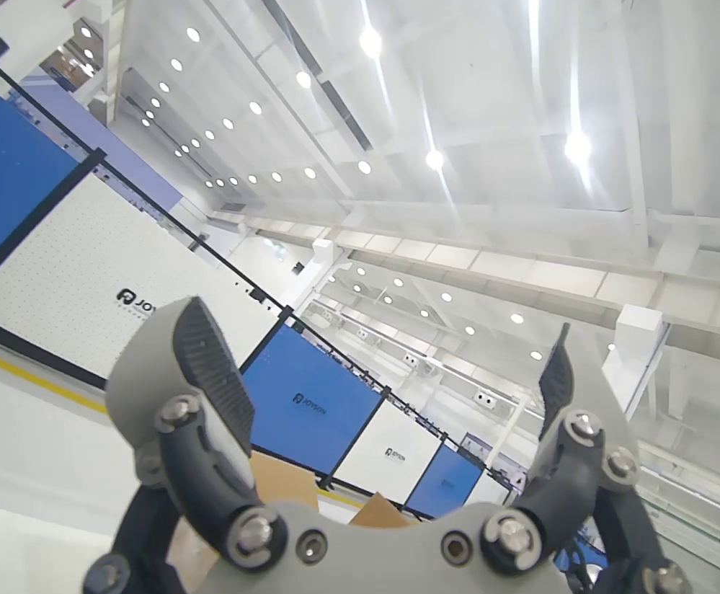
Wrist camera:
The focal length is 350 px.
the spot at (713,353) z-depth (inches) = 246.3
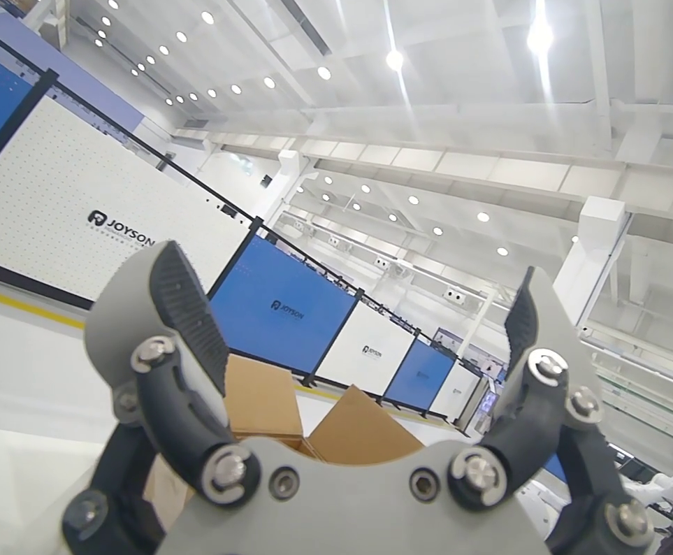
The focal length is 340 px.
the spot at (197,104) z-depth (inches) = 559.1
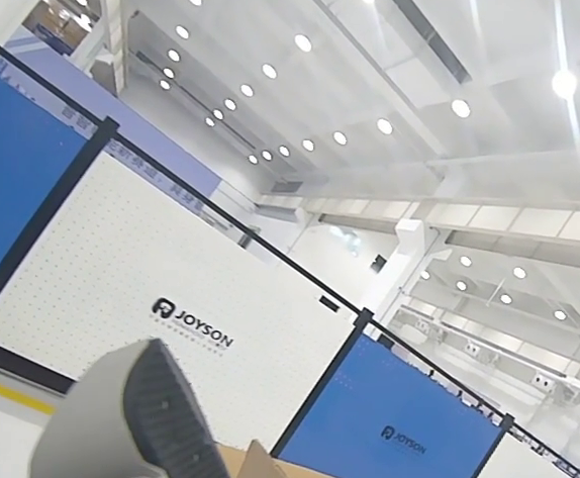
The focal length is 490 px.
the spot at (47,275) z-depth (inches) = 93.2
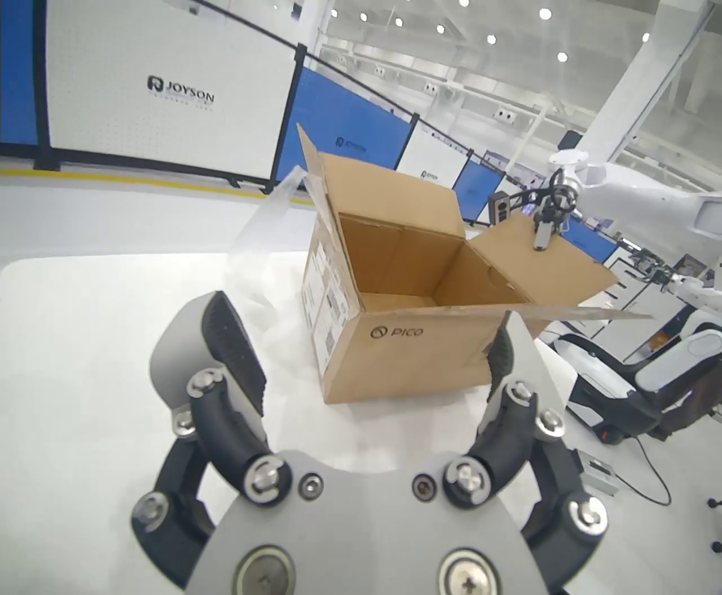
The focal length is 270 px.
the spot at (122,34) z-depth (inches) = 51.9
